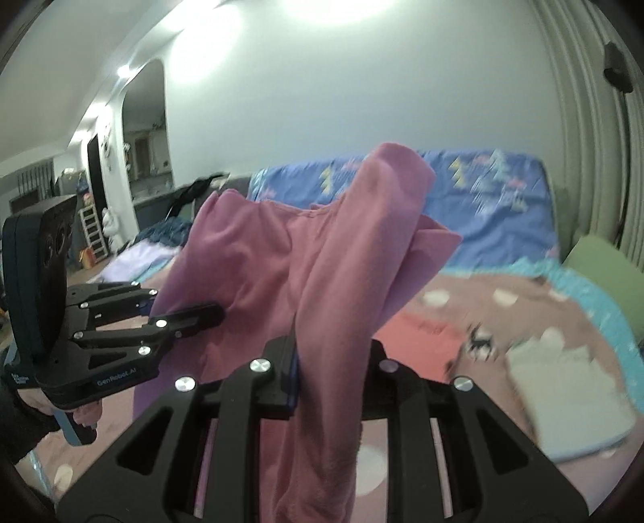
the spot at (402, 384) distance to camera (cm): 7.0
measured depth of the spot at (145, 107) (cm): 251.9
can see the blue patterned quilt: Y
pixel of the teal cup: Not in the image
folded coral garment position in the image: (418, 342)
